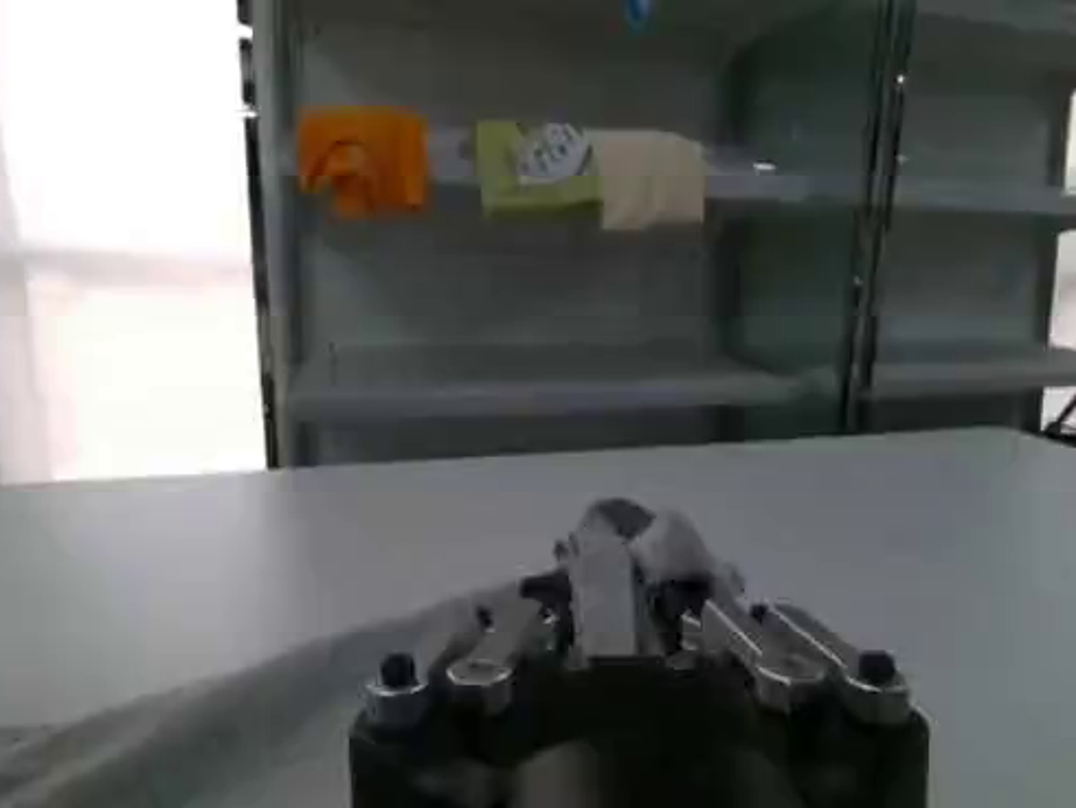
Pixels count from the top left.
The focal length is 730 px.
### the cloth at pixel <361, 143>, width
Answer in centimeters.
roughly 18.0 centimeters

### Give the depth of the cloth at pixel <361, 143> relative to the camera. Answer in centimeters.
Depth: 103.7 centimeters.

